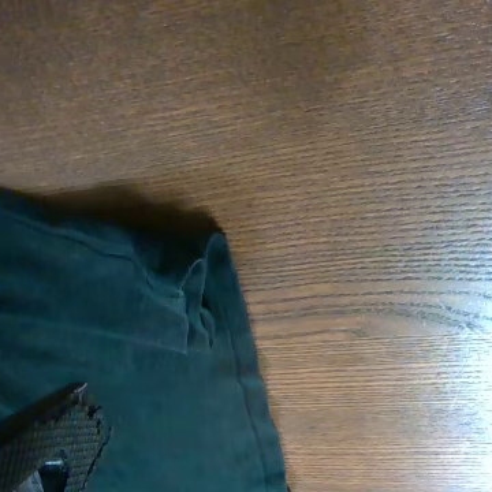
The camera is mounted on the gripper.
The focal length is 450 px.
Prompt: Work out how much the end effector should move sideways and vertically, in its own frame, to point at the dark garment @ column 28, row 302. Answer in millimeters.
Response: left: 132 millimeters / down: 42 millimeters

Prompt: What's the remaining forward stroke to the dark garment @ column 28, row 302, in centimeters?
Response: 10.8 centimeters

